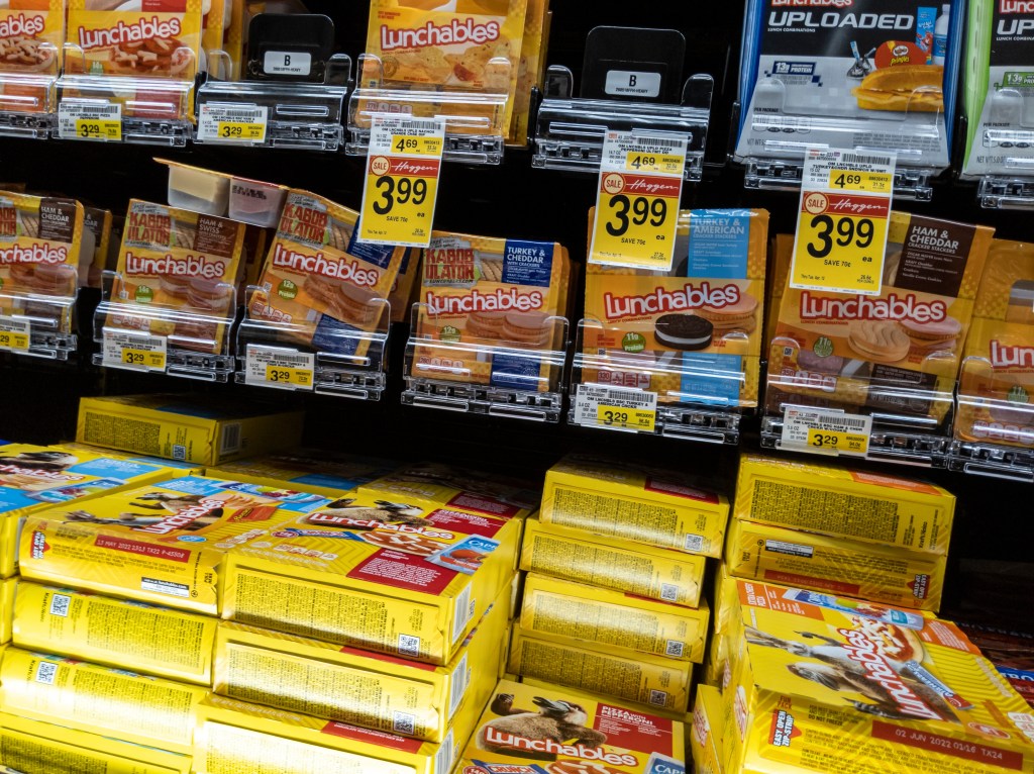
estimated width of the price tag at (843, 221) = 8.0 cm
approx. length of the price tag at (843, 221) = 12.7 cm
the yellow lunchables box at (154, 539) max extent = 26.1 cm
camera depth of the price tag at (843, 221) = 88.3 cm
